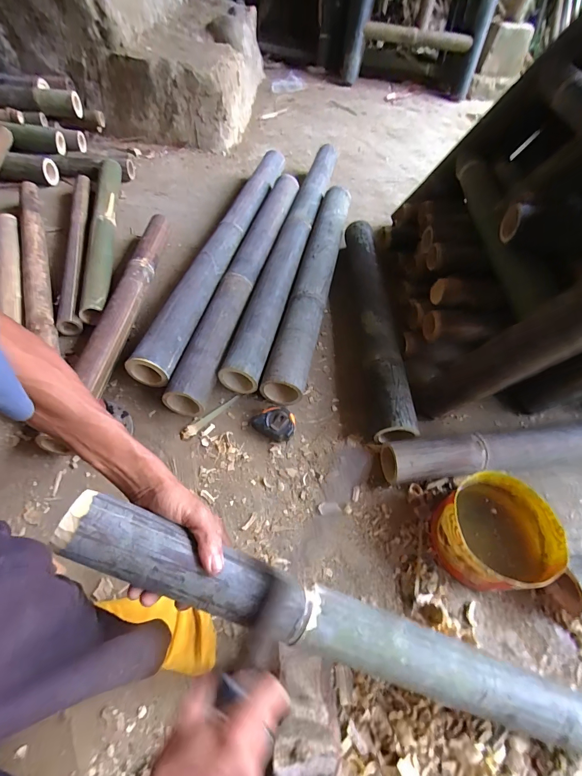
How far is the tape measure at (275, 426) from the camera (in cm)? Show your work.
Endpoints: (249, 424), (295, 424)
Real span ~ 8.7 cm
Span in the image = 295 - 249 = 46 px
Focal length ~ 350 px
Depth = focal length * real span / span in the image = 350 * 8.7 / 46 = 66.2 cm
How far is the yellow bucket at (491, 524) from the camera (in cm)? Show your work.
Endpoints: (429, 534), (566, 534)
Real span ~ 20.7 cm
Span in the image = 566 - 429 = 137 px
Depth = focal length * real span / span in the image = 350 * 20.7 / 137 = 52.9 cm
